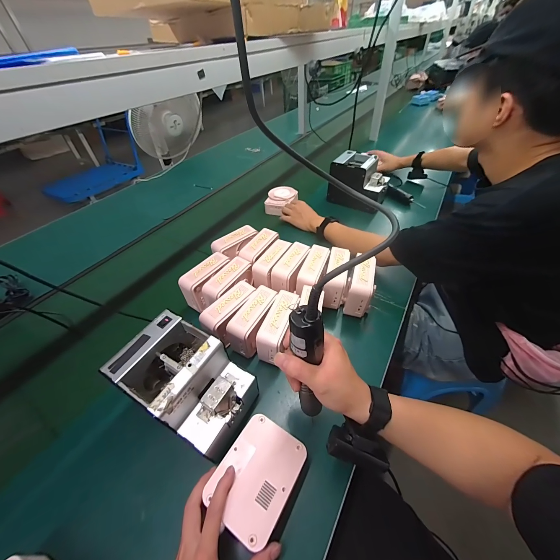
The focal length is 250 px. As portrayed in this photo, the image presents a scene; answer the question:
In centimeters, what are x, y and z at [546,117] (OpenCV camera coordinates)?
(43.1, -26.2, 39.6)

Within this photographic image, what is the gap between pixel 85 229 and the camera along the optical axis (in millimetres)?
927

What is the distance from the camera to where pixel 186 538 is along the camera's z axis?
0.943 feet

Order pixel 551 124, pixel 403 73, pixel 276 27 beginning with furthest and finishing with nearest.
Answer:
pixel 403 73 > pixel 276 27 > pixel 551 124

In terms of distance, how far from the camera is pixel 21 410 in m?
0.470

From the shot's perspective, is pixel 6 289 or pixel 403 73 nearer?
pixel 6 289

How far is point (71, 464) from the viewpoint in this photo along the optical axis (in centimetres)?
39.8

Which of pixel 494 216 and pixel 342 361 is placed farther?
pixel 494 216

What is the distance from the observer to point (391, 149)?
2253 millimetres

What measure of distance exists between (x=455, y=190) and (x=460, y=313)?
510 millimetres

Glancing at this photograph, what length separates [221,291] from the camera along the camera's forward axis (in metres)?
0.517

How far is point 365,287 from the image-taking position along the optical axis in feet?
1.662

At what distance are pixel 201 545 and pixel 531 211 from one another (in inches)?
29.42

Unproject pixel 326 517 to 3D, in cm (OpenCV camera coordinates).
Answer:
(6.6, 33.6, 34.7)

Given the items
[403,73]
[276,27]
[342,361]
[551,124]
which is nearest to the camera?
[342,361]

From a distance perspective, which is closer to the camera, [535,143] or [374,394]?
[374,394]

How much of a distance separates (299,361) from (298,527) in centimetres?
25.5

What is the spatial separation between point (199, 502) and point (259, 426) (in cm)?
11.3

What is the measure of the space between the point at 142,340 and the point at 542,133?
733 mm

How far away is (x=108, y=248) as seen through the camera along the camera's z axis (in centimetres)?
100.5

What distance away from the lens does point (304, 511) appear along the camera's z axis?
35.1cm

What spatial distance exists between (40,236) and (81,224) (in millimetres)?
142

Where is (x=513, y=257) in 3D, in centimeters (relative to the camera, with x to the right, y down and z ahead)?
(50.8, -4.9, 53.4)
